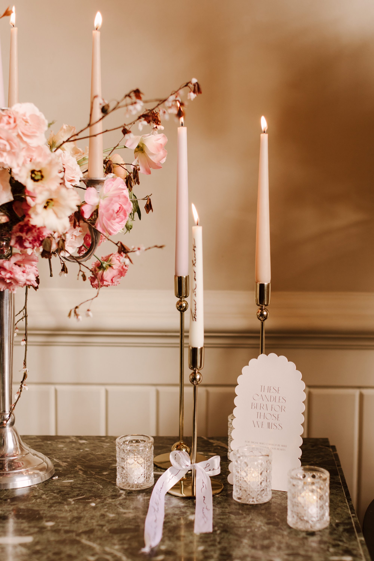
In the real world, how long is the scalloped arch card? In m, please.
Roughly 0.188 metres.
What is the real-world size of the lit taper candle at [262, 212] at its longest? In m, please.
0.236 metres.
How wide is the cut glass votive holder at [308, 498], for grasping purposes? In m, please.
Best guess: 0.052 metres.
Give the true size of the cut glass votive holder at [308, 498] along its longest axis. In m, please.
Approximately 0.081 metres.
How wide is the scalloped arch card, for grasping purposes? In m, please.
Around 0.098 metres across.
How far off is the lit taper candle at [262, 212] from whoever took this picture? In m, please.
Depth: 1.012 metres.
